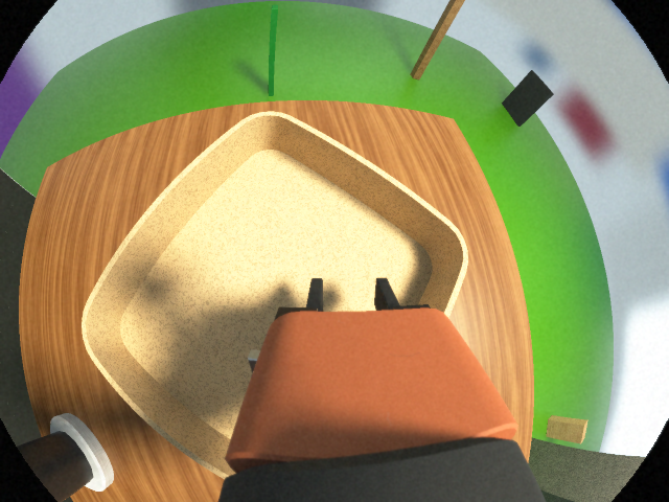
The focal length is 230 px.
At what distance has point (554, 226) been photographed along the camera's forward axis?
5.061 ft

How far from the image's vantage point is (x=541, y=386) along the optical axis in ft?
3.359

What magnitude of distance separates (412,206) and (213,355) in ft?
0.610

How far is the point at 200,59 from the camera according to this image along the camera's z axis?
1297mm

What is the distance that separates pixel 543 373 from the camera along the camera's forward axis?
3.461 ft

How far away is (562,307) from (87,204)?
101.56 inches

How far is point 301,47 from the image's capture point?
1.535 m

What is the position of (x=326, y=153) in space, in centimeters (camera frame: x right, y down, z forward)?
(-0.6, -7.8, 17.4)

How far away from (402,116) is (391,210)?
166 millimetres

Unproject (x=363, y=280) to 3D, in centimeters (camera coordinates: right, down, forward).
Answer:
(2.3, 2.3, 18.1)

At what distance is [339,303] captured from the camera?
6.78 inches

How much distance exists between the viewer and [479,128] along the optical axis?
1.654 metres

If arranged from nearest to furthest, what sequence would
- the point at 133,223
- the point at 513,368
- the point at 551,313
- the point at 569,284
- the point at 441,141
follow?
the point at 133,223, the point at 513,368, the point at 441,141, the point at 551,313, the point at 569,284

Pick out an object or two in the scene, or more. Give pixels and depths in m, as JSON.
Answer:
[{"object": "tray", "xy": [252, 265], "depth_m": 0.168}]

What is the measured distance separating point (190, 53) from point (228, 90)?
0.979m

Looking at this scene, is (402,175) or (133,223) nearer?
(133,223)

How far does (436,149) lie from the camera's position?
0.834ft

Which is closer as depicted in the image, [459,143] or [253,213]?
[253,213]
